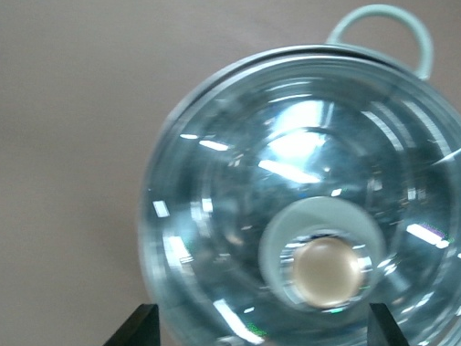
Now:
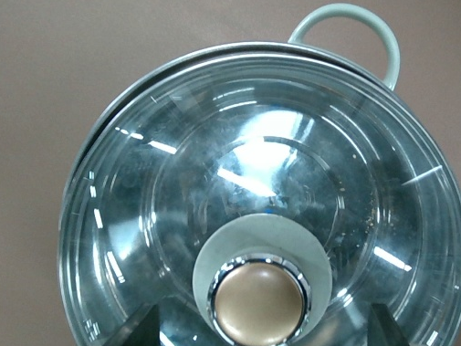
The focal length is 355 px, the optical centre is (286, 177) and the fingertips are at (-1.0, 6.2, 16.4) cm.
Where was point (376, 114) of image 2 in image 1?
[408, 103]
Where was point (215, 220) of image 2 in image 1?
[265, 206]
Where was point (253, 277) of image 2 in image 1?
[321, 249]
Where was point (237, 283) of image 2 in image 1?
[308, 254]
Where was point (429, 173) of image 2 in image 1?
[459, 151]
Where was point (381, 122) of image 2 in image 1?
[413, 110]
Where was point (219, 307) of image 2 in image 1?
[292, 275]
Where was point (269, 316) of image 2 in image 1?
[335, 281]
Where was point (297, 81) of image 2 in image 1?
[334, 77]
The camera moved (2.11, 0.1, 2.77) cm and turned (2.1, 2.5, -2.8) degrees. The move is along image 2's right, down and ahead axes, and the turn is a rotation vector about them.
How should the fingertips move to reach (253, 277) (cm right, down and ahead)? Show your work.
Match in image 1: (321, 249)
Lens distortion: small
With the camera's turn undone = (321, 249) rotated by (-2.1, -2.5, 2.8) degrees = (302, 264)
Parallax in x = 302 − 253 = 49 px
Pixels from centre = 302 − 286 = 16 px
Depth = (focal length × move right − pixels from centre × move ahead) / parallax = (355 × 2.11 − 16 × 2.77) / 49 = (749.05 − 44.32) / 49 = 704.73 / 49 = 14.4 cm
Right of the camera = (x − centre x) × depth / focal length = (253 − 286) × 14.4 / 355 = -1.3 cm
Down from the camera = (y − centre y) × depth / focal length = (277 − 177) × 14.4 / 355 = 4.1 cm
From the fingertips = (right, down, depth) − fingertips = (-1.3, 4.1, 14.4) − (-1.0, 6.2, 16.4) = (-0.3, -2.1, -2.0) cm
If I closed now, would that point be between the fingertips? no
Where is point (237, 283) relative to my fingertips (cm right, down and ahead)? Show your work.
Match in image 1: (308, 254)
Lens distortion: small
With the camera's turn undone = (308, 254) rotated by (-2.1, -2.5, 2.8) degrees = (288, 268)
Parallax in x = 288 − 237 = 51 px
Pixels from centre = 288 − 286 = 2 px
Depth = (focal length × move right − pixels from centre × move ahead) / parallax = (355 × 2.11 − 2 × 2.77) / 51 = (749.05 − 5.54) / 51 = 743.51 / 51 = 14.6 cm
Right of the camera = (x − centre x) × depth / focal length = (237 − 286) × 14.6 / 355 = -2.0 cm
Down from the camera = (y − centre y) × depth / focal length = (283 − 177) × 14.6 / 355 = 4.4 cm
From the fingertips = (right, down, depth) − fingertips = (-2.0, 4.4, 14.6) − (-1.0, 6.2, 16.4) = (-1.0, -1.8, -1.8) cm
If I closed now, would that point be between the fingertips? no
